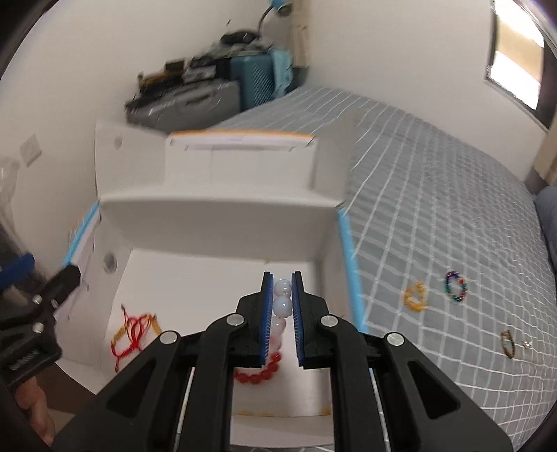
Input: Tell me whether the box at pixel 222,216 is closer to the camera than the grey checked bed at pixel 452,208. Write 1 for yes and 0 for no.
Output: 1
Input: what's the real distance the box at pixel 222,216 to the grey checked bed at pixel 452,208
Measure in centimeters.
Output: 59.5 cm
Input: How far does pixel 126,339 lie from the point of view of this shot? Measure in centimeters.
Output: 21.0 cm
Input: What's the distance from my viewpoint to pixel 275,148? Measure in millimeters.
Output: 430 mm
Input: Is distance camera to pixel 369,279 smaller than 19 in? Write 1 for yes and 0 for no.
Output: 1
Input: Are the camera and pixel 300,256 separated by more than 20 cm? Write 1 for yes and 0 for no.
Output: 1
